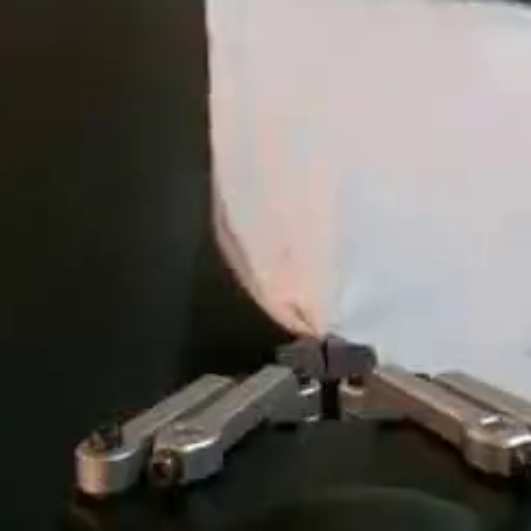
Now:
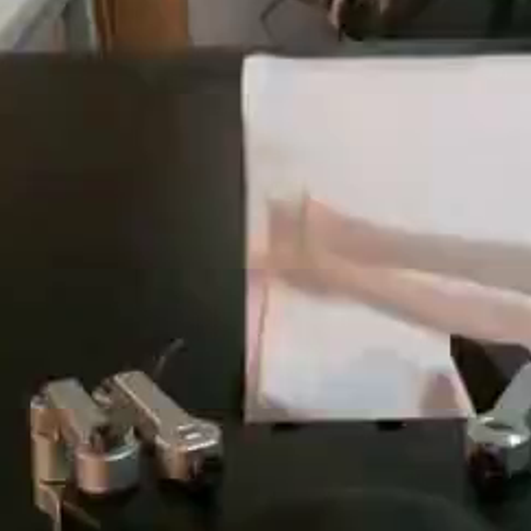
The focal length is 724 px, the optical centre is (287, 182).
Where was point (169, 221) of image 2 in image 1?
[132, 67]
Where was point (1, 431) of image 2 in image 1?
[13, 170]
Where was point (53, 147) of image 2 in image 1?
[49, 5]
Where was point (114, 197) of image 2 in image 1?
[94, 47]
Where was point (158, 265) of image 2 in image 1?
[121, 93]
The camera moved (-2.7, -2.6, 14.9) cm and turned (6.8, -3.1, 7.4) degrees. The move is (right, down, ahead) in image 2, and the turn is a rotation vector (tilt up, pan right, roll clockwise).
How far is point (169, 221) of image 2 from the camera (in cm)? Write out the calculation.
Match in image 1: (132, 67)
Lens distortion: small
Corrected for the turn = (132, 67) rotated by (-6.8, 3.1, -7.4) degrees = (166, 172)
Parallax in y = 172 - 221 = -49 px
Pixels from centre = 172 - 182 = -10 px
Depth = (focal length * move down - pixels from centre * move ahead) / parallax = (724 * (-2.6) - (-10) * 14.9) / (-49) = (-1882.4 - (-149)) / (-49) = -1733.4 / (-49) = 35.4 cm
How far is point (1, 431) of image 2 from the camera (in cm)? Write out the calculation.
Match in image 1: (13, 170)
Lens distortion: small
Corrected for the turn = (13, 170) rotated by (-6.8, 3.1, -7.4) degrees = (61, 288)
Parallax in y = 288 - 431 = -143 px
Pixels from centre = 288 - 182 = 106 px
Depth = (focal length * move down - pixels from centre * move ahead) / parallax = (724 * (-2.6) - 106 * 14.9) / (-143) = (-1882.4 - 1579.4) / (-143) = -3461.8 / (-143) = 24.2 cm
